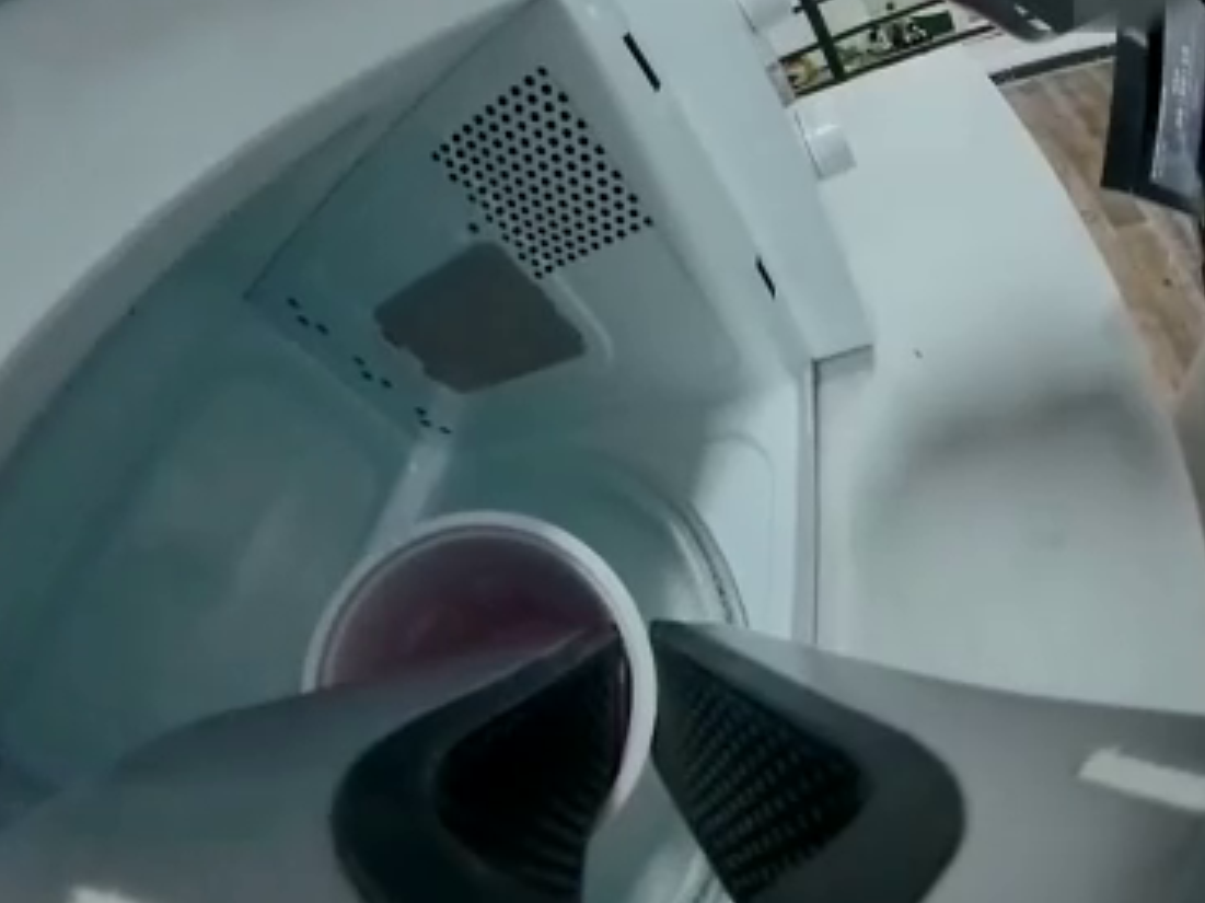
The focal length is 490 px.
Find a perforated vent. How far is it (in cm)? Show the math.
Pixel: (543, 162)
Opposite edges: (483, 105), (596, 250)
Size in pixels = √((596 − 483)² + (250 − 105)²) = 184 px
Actual size ≈ 6.5 cm
Distance = focal length × actual size ÷ size in pixels = 490 × 6.5 ÷ 184 = 17.3 cm
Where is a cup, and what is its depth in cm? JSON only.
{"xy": [458, 615], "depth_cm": 11.9}
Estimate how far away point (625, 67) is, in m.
0.141
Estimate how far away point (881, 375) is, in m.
0.247
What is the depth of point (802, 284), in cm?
22.4
